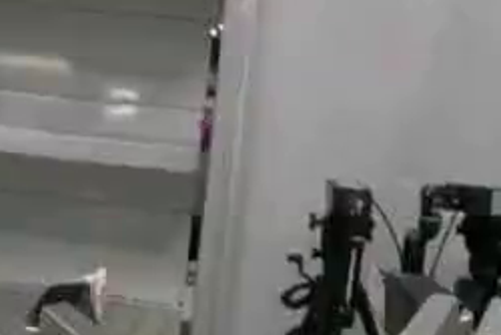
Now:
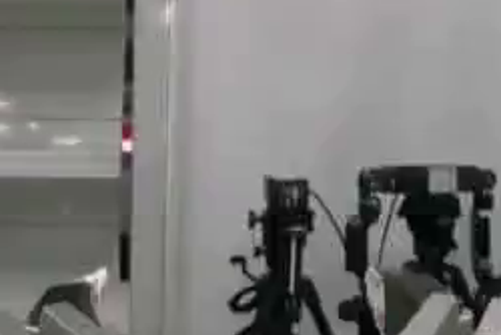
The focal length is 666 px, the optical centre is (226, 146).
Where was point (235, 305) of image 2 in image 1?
[287, 300]
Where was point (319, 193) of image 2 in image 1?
[381, 205]
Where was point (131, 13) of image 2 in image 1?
[220, 13]
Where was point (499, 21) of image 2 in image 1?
out of view
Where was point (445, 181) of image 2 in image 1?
out of view
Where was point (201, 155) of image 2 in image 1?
[265, 150]
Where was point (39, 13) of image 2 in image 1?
out of view
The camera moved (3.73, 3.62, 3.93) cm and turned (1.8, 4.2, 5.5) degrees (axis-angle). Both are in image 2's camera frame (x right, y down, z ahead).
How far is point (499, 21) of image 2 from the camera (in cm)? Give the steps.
Match in image 1: out of view, so can't triangulate
Depth by eye: about 162.4 cm
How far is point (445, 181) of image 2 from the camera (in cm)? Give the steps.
Match in image 1: out of view, so can't triangulate
Depth by eye: about 117.7 cm
